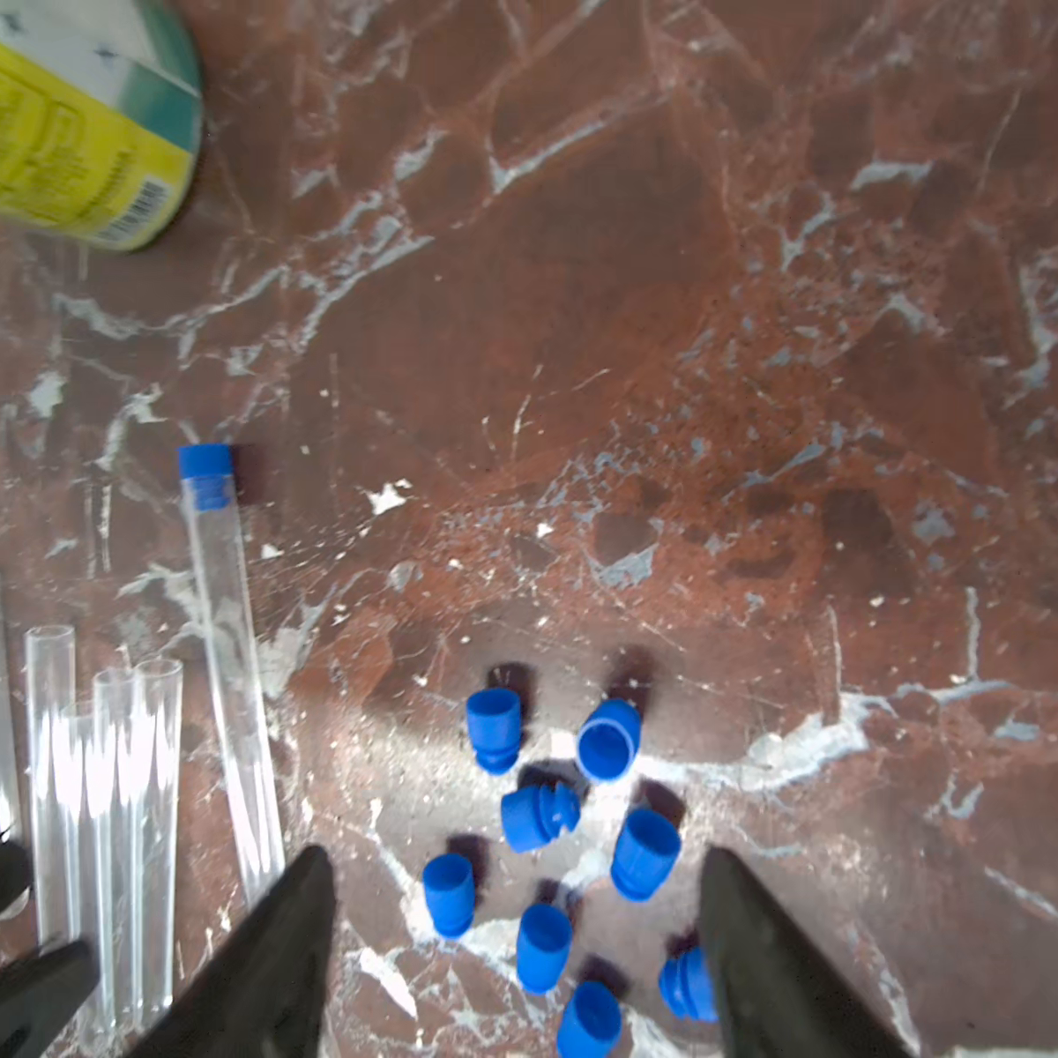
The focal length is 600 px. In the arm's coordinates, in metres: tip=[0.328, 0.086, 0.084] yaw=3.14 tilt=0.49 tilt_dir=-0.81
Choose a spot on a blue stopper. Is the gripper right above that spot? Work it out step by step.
Blue stopper: at (204, 473)
Where the gripper would land: (601, 714)
Error right in the picture ≈ -0.133 m
Error up in the picture ≈ 0.057 m
Picture right, in the arm's axes = (cos(yaw), sin(yaw)) = (cos(3.14), sin(3.14)) = (-1.000, 0.002)
Picture up, in the arm's axes = (-sin(yaw), cos(yaw)) = (-0.002, -1.000)
Move = error right × picture right + error up × picture up = -0.133 × (-1.000, 0.002) + 0.057 × (-0.002, -1.000) = (0.133, -0.057) m
Target = tip + move = (0.328, 0.086) + (0.133, -0.057) = (0.461, 0.029) m
Distance to move = √(0.133² + (-0.057)²) = 0.145 m
Lined up (within 0.02 m)? 0.145 ≥ 0.02, so no
